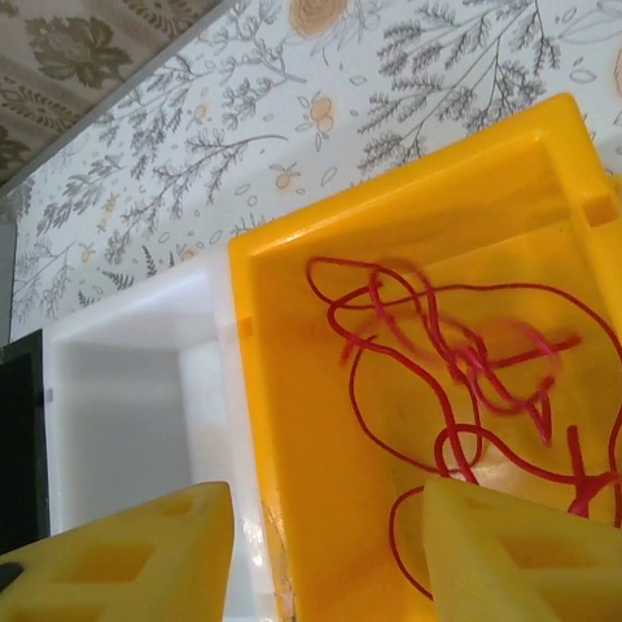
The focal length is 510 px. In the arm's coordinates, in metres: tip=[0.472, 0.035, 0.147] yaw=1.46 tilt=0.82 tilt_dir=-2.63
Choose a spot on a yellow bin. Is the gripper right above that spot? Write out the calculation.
Yellow bin: at (517, 204)
Spot straight below the gripper: (497, 451)
Gap right in the image ~ 0.023 m
Gap up in the image ~ 0.084 m
Image right, in the arm's axes = (cos(yaw), sin(yaw)) = (cos(1.46), sin(1.46)) = (0.111, 0.994)
Image up, in the arm's axes = (-sin(yaw), cos(yaw)) = (-0.994, 0.111)
Move = gap right * image right + gap up * image up = 0.023 * (0.111, 0.994) + 0.084 * (-0.994, 0.111) = (-0.081, 0.032) m
Goal = tip + move = (0.472, 0.035) + (-0.081, 0.032) = (0.391, 0.067) m
Length of the move = sqrt((-0.081)**2 + 0.032**2) = 0.087 m
Lined up (within 0.02 m)? 0.087 >= 0.02, so no
